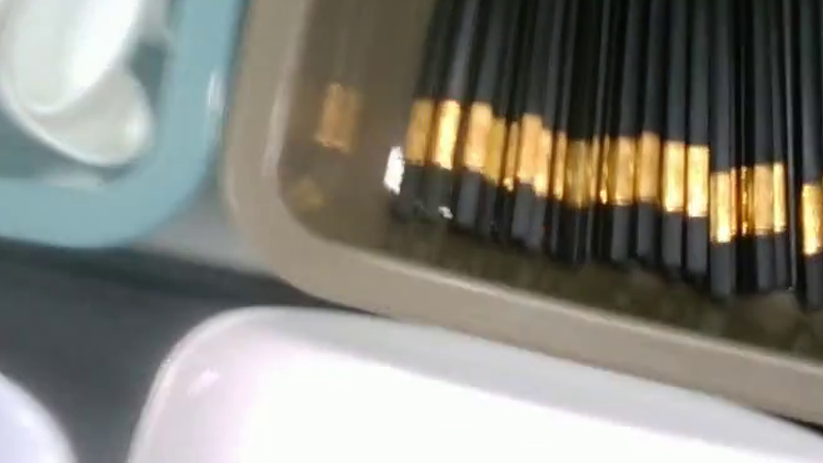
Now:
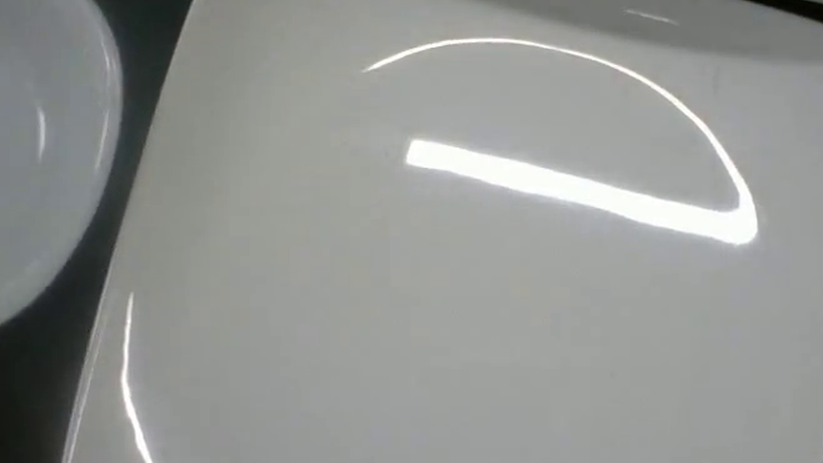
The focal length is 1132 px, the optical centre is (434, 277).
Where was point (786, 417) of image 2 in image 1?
out of view
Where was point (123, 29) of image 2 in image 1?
[76, 426]
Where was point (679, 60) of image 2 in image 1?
[642, 446]
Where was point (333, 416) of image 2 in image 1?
out of view
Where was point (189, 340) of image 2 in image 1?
out of view
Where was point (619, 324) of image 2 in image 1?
out of view
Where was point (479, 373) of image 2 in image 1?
out of view
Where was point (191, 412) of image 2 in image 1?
out of view
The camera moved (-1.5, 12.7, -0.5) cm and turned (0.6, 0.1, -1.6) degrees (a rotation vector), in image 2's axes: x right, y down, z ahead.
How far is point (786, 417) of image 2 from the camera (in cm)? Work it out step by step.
In image 1: out of view, so can't triangulate
Depth ≈ 35.3 cm
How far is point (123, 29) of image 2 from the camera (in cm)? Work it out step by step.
In image 1: (76, 426)
Lens distortion: small
With the camera's turn undone = (76, 426) rotated by (-0.6, -0.1, 1.6) degrees = (69, 428)
Parallax in y = 428 − 29 = 399 px
Pixels from centre = 428 − 277 = 151 px
Depth = (focal length × move down − pixels from centre × move ahead) ÷ parallax = (1132 × 12.7 − 151 × (-0.5)) ÷ 399 = (14376.4 − (-75.5)) ÷ 399 = 14451.9 ÷ 399 = 36.2 cm
